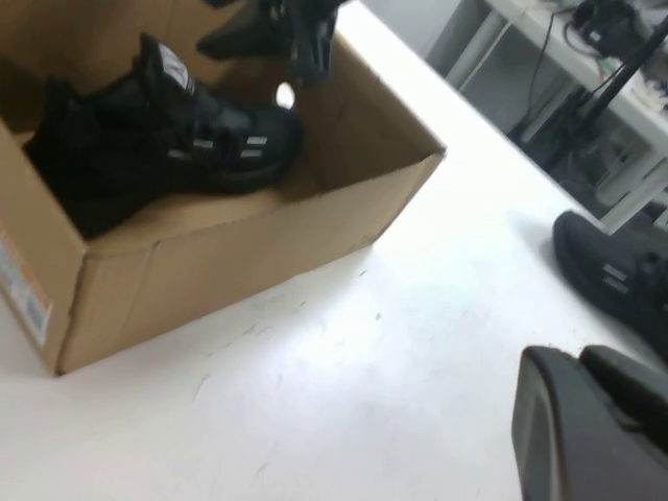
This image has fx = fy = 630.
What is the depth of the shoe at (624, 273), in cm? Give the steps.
Physical size: about 7.3 cm
Endpoints: (598, 307), (641, 252)
Apparent size = sqrt((641 - 598)^2 + (307 - 252)^2) = 70 px
Distance = focal length * physical size / apparent size = 630 * 7.3 / 70 = 65.7 cm
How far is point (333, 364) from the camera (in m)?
0.493
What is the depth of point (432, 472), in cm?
47.1
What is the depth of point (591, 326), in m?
0.671
